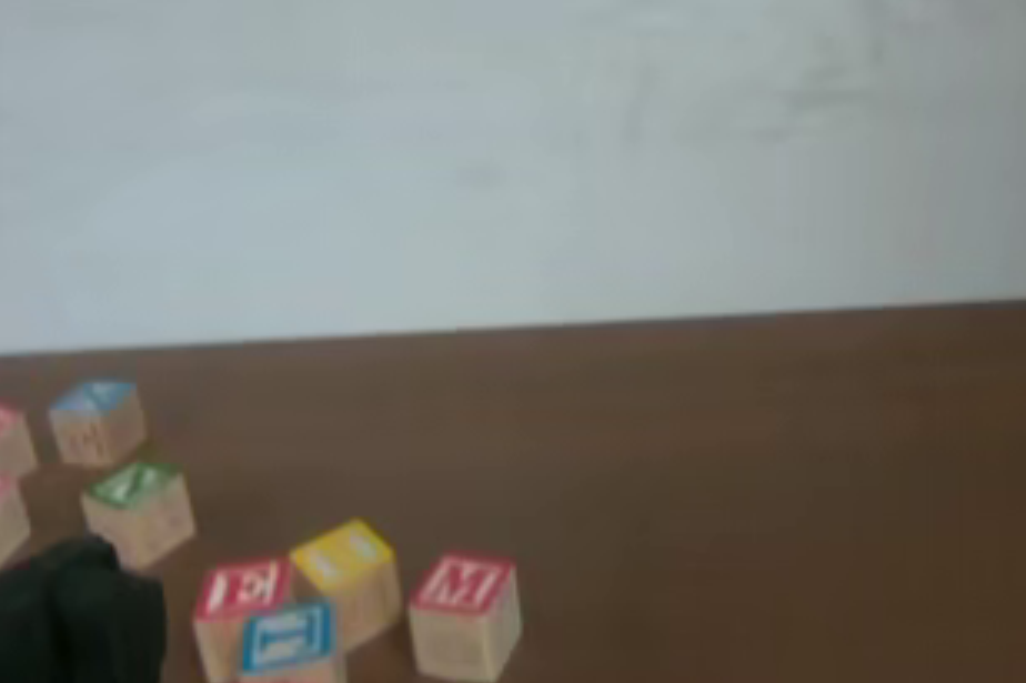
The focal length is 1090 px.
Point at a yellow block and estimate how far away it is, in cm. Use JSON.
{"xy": [341, 554], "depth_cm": 40.9}
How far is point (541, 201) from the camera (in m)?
0.633
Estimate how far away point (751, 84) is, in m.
0.610
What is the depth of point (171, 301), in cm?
65.2
